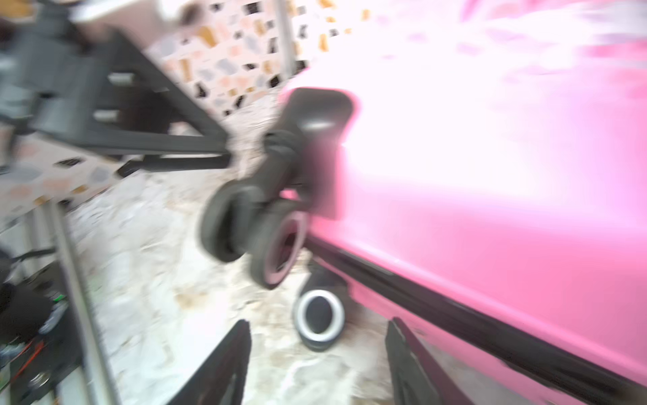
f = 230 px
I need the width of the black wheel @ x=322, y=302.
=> roughly 5.5 cm
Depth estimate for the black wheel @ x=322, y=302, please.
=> roughly 23.9 cm
